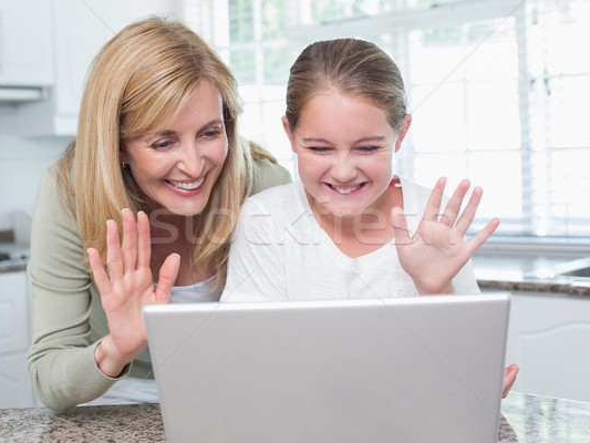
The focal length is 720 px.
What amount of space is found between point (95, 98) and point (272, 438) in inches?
31.6

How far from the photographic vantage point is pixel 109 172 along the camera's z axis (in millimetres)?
1323

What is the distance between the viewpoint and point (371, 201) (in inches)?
51.7

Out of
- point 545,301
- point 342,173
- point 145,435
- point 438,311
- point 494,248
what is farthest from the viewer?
point 494,248

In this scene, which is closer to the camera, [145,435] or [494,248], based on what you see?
[145,435]

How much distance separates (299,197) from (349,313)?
2.47 feet

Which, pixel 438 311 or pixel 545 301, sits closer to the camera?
pixel 438 311

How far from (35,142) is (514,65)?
6.95 feet

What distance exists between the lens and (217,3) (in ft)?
12.0

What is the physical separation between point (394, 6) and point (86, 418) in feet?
7.79

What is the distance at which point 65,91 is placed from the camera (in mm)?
3002

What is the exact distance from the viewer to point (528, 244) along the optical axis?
2607 millimetres

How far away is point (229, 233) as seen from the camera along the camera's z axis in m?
1.41

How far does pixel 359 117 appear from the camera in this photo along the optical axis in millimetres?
1251

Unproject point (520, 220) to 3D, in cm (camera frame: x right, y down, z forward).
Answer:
(87, 0, 276)

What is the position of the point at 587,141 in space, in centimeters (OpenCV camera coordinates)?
(104, -29, 254)

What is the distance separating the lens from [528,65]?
2.67 meters

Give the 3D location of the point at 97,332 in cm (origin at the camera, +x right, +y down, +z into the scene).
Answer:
(-43, 24, 156)

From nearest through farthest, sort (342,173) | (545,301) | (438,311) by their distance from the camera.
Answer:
(438,311) → (342,173) → (545,301)

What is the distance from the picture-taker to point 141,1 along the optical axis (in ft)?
11.2

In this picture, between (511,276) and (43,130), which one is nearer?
(511,276)

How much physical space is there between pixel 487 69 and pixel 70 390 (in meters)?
2.13

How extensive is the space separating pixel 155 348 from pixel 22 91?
2494mm
